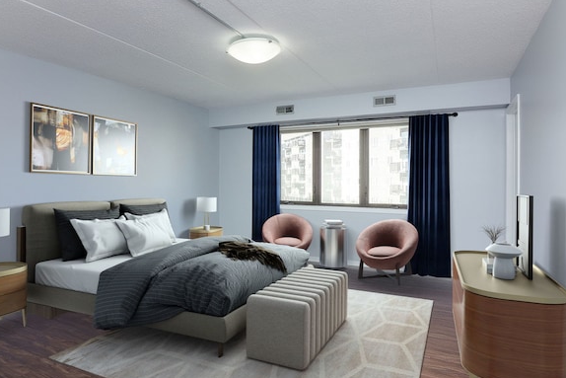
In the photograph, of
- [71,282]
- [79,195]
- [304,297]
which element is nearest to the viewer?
[304,297]

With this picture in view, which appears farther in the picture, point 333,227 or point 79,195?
point 333,227

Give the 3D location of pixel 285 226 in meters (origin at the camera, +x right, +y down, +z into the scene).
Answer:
(0.04, 0.61, 5.96)

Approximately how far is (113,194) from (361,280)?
3.47m

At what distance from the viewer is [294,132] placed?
6378 millimetres

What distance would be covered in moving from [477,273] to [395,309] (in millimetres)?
1435

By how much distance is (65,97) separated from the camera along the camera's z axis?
4.05 meters

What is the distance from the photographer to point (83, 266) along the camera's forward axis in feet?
11.0

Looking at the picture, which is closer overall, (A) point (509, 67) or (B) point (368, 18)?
(B) point (368, 18)

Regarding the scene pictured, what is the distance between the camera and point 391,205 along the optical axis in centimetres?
571

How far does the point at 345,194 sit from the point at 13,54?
185 inches

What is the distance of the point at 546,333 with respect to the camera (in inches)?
80.5

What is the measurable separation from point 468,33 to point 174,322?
3494 mm

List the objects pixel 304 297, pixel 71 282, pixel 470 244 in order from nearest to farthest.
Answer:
pixel 304 297
pixel 71 282
pixel 470 244

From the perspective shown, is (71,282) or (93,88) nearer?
(71,282)

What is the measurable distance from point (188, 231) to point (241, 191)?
1210mm

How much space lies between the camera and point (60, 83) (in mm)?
3996

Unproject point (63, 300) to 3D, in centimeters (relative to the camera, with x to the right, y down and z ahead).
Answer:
(-206, 105, 336)

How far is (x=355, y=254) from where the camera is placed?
5.83 metres

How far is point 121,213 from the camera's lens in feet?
14.6

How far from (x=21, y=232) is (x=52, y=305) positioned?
31.3 inches

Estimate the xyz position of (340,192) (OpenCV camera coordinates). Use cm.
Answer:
(96, 7, 611)

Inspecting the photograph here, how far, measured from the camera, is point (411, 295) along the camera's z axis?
4389 millimetres
